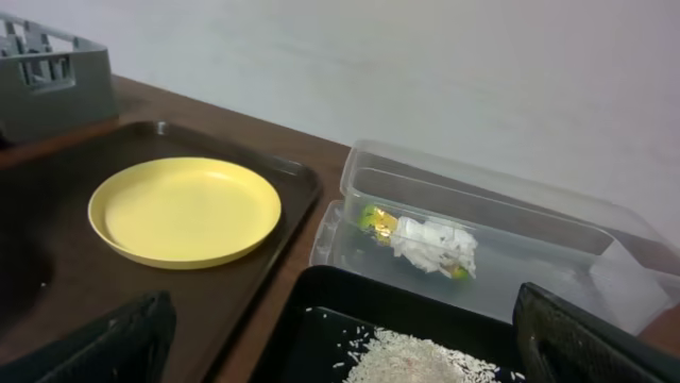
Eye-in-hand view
How far in the gripper's pointing direction does the pale yellow plate at (185,212) lie beyond the fingertips?
a) 523 mm
b) 1070 mm
c) 125 mm
d) 255 mm
d)
teleop check: sideways distance from claw to the pale yellow plate at (185,212)?
a) left by 165 mm
b) right by 165 mm
a)
